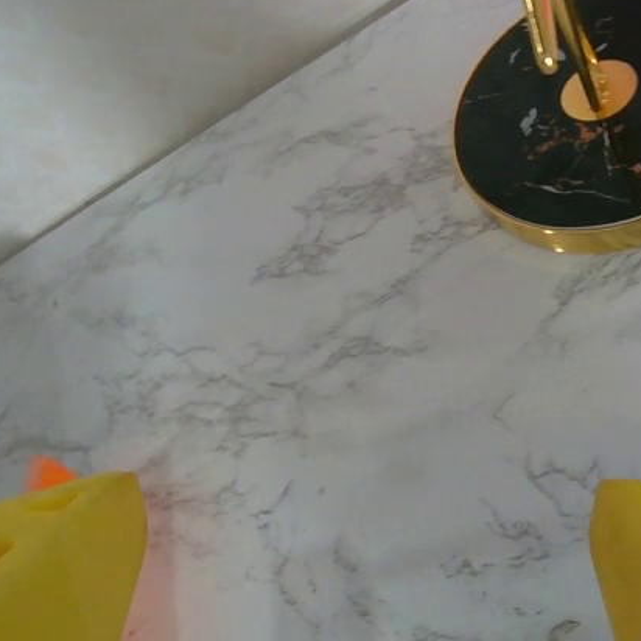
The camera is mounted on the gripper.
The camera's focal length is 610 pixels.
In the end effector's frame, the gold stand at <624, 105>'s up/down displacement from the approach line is 2.5 cm up.
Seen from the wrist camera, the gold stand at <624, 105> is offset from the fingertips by 11.7 cm to the right.
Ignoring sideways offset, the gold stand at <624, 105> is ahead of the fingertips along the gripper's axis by 21.9 cm.
